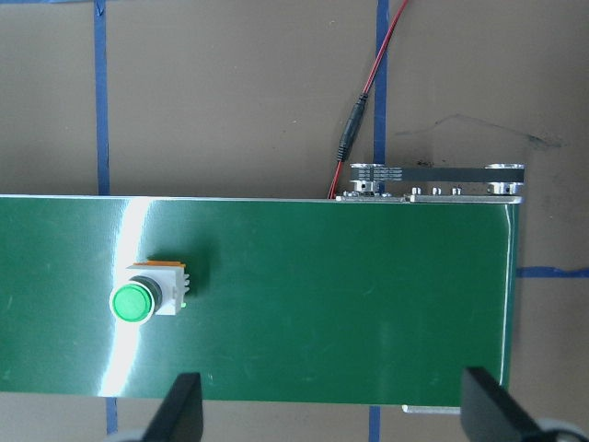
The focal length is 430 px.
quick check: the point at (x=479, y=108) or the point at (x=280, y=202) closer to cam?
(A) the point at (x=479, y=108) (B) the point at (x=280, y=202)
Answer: B
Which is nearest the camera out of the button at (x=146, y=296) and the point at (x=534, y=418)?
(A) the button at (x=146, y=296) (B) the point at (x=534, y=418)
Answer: A
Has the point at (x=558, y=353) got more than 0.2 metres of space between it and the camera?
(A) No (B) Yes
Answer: B
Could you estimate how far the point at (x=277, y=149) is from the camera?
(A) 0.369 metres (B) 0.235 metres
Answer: A
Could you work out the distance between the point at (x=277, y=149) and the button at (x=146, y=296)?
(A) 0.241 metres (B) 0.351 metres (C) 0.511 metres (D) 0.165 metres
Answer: D
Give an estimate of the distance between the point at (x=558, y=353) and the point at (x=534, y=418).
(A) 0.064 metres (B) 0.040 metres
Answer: A
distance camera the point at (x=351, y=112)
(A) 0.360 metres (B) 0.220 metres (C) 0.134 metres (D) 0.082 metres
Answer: A
